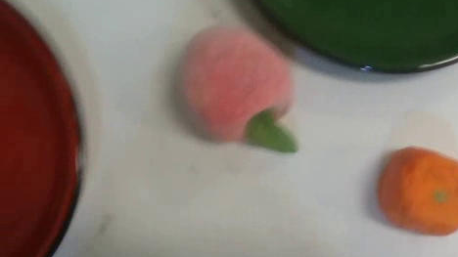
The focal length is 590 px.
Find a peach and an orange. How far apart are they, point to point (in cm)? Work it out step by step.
Peach: pixel (236, 85), depth ≈ 34.7 cm
Orange: pixel (426, 190), depth ≈ 35.9 cm
Gap across the image ≈ 12.9 cm
Depth gap = 35.9 - 34.7 = 1.2 cm
Distance = √(gap across the image² + depth gap²) = √(12.9² + 1.2²) = 13.0 cm
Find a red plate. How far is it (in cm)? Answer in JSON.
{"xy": [29, 153], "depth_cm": 39.3}
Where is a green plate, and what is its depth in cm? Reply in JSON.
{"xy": [391, 8], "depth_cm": 41.4}
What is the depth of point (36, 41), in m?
0.364
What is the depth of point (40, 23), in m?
0.401
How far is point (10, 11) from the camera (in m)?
0.363
